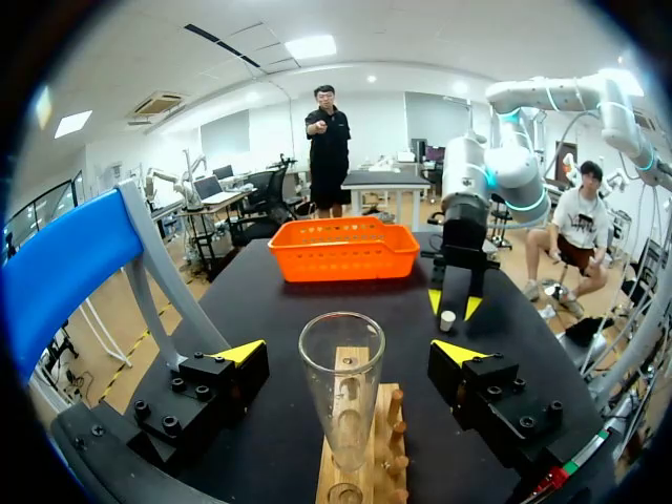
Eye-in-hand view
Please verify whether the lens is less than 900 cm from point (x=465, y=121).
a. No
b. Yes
b. Yes
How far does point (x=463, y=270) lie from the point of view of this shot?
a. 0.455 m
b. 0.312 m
a. 0.455 m
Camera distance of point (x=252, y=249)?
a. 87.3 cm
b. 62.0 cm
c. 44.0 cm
b. 62.0 cm
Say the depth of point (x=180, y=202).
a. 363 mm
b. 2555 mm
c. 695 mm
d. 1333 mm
b. 2555 mm
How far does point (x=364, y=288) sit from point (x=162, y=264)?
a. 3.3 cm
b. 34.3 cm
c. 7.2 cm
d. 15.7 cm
b. 34.3 cm
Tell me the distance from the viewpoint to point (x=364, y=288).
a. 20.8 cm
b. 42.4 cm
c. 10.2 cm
b. 42.4 cm
